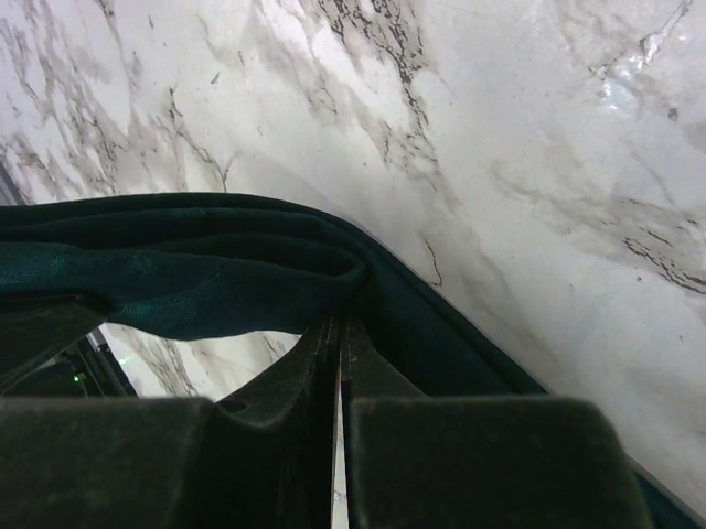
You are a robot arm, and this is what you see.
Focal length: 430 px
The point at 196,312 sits 11.4 centimetres from the camera.
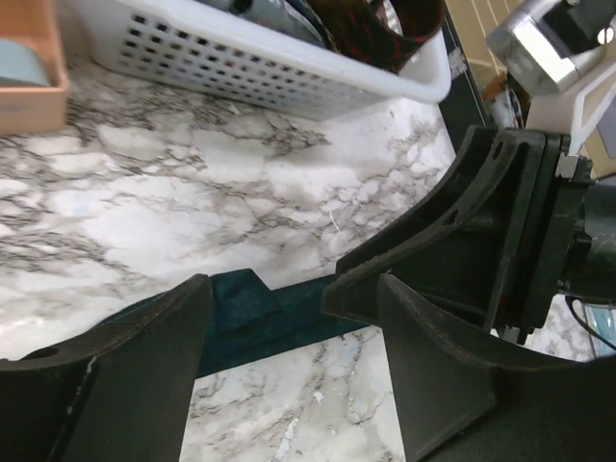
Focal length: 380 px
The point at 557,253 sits 15.5 centimetres from the camera.
